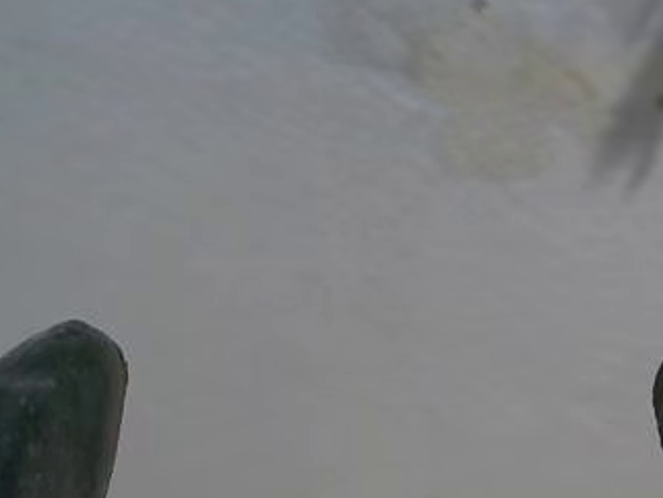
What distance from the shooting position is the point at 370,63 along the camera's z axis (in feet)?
1.00

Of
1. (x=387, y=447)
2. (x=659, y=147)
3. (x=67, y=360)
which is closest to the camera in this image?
(x=67, y=360)

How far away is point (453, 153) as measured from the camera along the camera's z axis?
0.31 metres

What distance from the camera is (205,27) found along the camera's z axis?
0.31 m

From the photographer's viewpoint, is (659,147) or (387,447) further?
(387,447)

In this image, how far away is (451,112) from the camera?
0.31m

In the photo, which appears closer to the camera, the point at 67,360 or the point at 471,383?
the point at 67,360

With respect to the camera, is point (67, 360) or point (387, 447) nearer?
point (67, 360)

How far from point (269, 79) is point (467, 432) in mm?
168

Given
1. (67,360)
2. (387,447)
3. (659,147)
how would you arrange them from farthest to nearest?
1. (387,447)
2. (659,147)
3. (67,360)

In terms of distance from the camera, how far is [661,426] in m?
0.11

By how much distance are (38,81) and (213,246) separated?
9.2cm

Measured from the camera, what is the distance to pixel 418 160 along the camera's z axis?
316mm

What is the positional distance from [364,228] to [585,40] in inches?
4.06

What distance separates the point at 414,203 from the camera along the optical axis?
0.32 m

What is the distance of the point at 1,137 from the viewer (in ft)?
1.10

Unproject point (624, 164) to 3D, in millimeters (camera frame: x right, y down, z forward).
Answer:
(104, -30, 305)

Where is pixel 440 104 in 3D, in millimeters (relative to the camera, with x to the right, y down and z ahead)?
(38, -52, 307)

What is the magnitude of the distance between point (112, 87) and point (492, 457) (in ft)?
0.71

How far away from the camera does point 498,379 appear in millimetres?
345

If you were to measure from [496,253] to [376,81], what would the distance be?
0.08 m

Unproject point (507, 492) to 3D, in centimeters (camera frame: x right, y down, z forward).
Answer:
(7.6, 10.7, 36.3)
